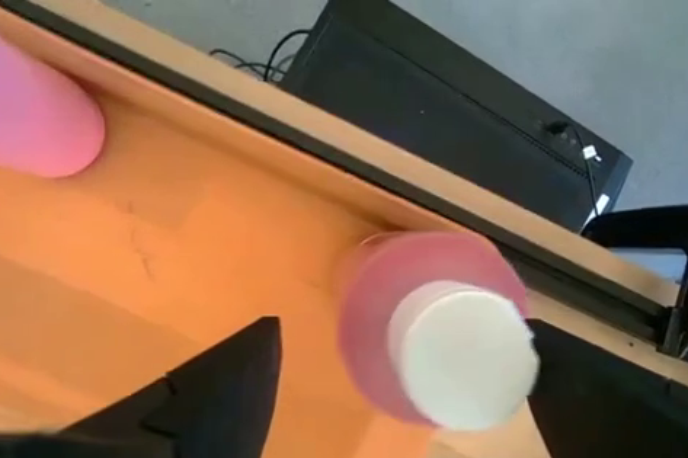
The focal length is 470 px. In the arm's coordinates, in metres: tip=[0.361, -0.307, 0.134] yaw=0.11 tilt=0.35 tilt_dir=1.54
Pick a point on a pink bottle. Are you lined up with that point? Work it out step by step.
Pink bottle: pixel (428, 342)
Spot straight below the gripper: (405, 339)
Error right in the image ≈ 0.001 m
Error up in the image ≈ 0.003 m
Image right, in the arm's axes = (cos(yaw), sin(yaw)) = (cos(0.11), sin(0.11)) = (0.994, 0.110)
Image up, in the arm's axes = (-sin(yaw), cos(yaw)) = (-0.110, 0.994)
Move = error right · image right + error up · image up = 0.001 · (0.994, 0.110) + 0.003 · (-0.110, 0.994) = (0.001, 0.003) m
Goal = tip + move = (0.361, -0.307) + (0.001, 0.003) = (0.362, -0.304) m
Distance to move = √(0.001² + 0.003²) = 0.003 m
Lined up (within 0.02 m)? 0.003 < 0.02, so yes
